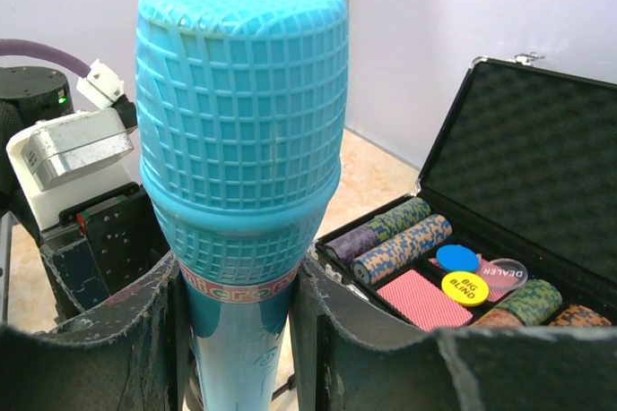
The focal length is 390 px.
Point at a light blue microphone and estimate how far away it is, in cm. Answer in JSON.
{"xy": [243, 41], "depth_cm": 5.9}
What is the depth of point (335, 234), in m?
0.54
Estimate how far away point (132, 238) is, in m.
0.23
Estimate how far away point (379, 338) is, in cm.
6.6
